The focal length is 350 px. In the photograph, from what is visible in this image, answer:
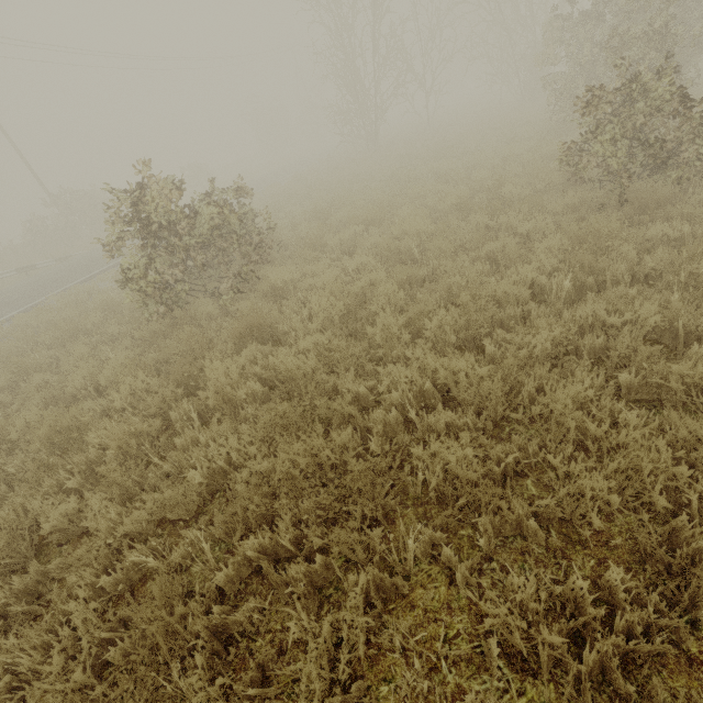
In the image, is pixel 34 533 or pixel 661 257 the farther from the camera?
pixel 661 257

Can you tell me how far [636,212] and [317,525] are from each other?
267 inches

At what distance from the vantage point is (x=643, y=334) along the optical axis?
361cm

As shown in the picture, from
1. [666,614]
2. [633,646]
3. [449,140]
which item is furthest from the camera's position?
[449,140]

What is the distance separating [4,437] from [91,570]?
3.41 metres

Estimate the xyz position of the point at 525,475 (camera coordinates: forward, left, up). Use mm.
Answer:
(2980, -1476, -1048)

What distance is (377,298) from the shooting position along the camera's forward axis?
5.55 m

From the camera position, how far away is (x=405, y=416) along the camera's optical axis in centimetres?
388

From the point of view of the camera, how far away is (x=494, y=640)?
1.98m

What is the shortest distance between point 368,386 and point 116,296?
31.3ft

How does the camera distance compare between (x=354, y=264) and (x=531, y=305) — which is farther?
(x=354, y=264)

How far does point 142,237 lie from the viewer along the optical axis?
6746 millimetres

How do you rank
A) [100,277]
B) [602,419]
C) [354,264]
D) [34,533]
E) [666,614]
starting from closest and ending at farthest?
[666,614] → [602,419] → [34,533] → [354,264] → [100,277]

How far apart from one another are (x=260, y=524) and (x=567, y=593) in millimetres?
2308

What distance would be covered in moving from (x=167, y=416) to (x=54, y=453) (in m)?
1.67

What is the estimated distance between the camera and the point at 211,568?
2.95 meters

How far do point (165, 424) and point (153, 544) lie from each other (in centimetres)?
236

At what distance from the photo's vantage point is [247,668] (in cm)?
239

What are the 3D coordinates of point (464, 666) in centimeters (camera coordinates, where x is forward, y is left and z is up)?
(212, -68, -189)

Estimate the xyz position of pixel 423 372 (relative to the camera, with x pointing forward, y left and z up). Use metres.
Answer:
(4.07, -0.83, -0.25)

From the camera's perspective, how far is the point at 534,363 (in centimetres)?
380

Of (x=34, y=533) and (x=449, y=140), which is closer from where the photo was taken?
(x=34, y=533)
